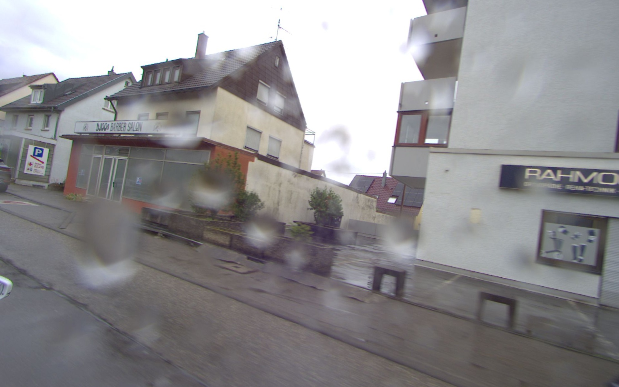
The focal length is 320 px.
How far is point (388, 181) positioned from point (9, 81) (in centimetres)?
5187

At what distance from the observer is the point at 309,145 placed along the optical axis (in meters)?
22.7

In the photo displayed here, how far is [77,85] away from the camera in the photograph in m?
28.2

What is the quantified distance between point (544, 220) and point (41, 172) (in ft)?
101

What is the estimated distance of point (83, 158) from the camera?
17982 mm

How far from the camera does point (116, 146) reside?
1620cm

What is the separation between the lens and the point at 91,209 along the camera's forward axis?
44.2 feet

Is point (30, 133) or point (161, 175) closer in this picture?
point (161, 175)

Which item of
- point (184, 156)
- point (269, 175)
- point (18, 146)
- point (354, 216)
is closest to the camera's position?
point (184, 156)

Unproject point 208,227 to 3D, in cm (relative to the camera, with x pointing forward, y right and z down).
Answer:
(830, -268, 63)

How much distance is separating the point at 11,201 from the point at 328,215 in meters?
13.4

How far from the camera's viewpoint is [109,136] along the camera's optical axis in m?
15.4

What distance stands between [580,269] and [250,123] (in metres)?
15.1

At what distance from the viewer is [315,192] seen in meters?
16.7

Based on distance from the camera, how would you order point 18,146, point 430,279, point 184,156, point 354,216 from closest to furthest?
point 430,279, point 184,156, point 354,216, point 18,146

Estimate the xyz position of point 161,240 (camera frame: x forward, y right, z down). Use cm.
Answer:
(858, -403, 99)

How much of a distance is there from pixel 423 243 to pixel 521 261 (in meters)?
2.54

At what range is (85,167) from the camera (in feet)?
58.5

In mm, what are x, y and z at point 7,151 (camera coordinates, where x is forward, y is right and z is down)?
(23126, -22038, -3560)

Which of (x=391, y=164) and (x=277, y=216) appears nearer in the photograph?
(x=391, y=164)

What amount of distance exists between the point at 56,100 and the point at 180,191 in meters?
21.7

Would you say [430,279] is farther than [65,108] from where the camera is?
No

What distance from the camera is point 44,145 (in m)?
23.9
